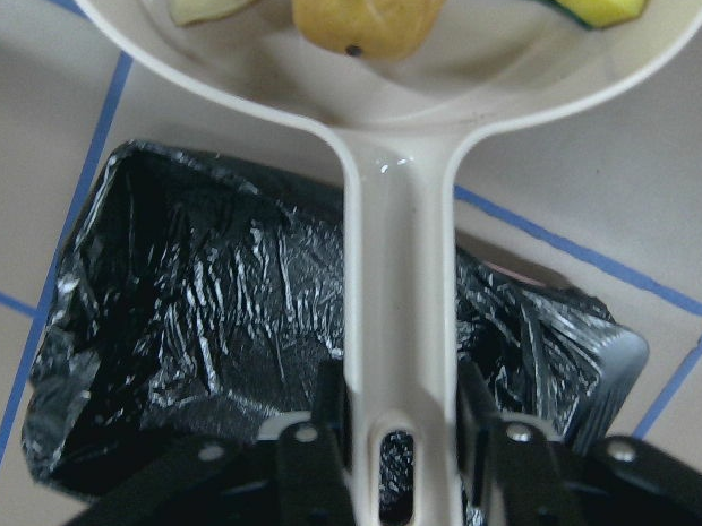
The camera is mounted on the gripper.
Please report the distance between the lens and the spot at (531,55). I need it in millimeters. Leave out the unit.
188
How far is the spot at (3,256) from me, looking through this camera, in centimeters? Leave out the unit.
40.9
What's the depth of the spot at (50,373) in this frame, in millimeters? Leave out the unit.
332
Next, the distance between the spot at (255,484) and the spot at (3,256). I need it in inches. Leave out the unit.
15.8
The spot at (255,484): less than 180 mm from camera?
Yes
